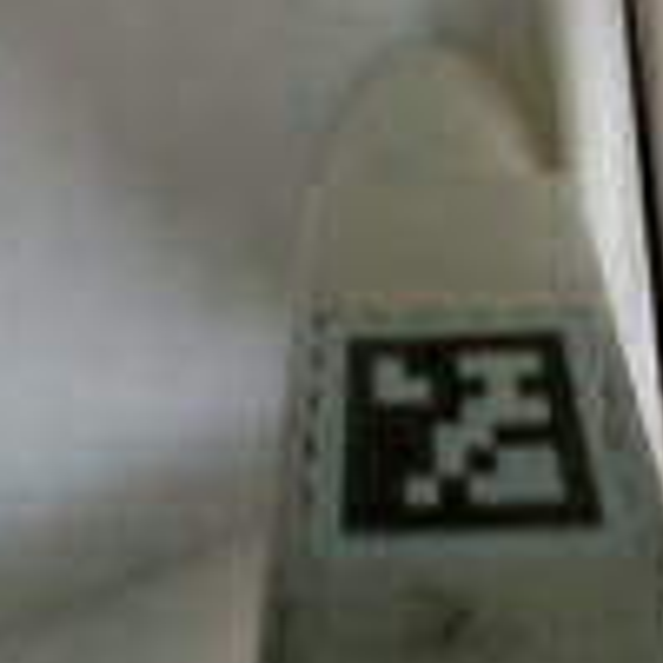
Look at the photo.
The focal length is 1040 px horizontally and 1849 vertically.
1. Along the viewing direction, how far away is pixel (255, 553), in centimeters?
15.6 centimeters.
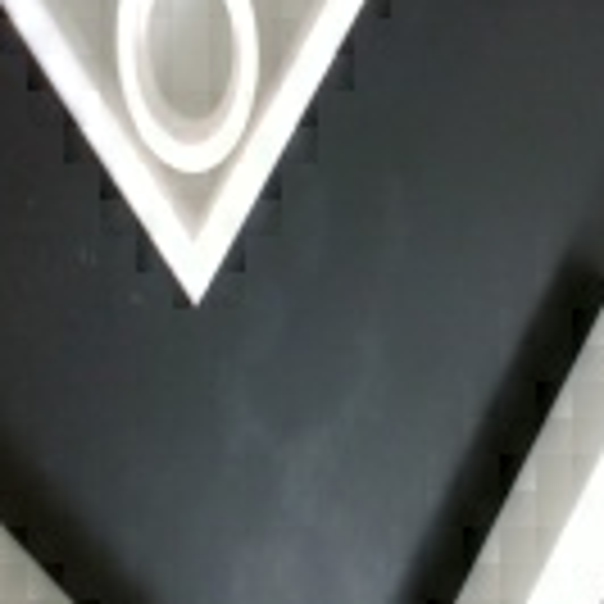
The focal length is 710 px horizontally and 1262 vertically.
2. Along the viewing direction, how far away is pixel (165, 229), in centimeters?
17.8 centimeters.
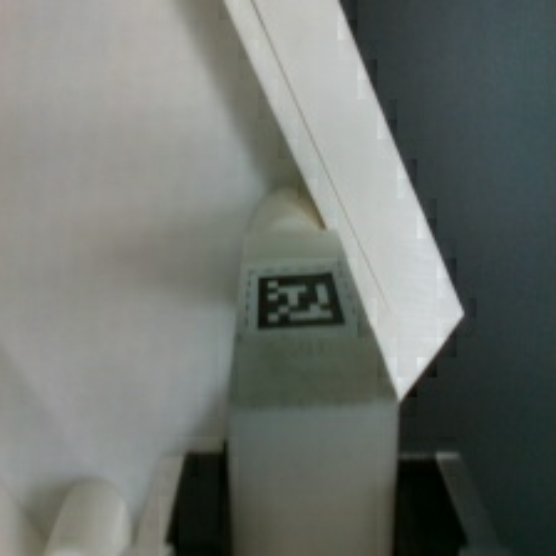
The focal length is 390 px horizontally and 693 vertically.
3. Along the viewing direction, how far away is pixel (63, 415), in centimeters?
17.0 centimeters.
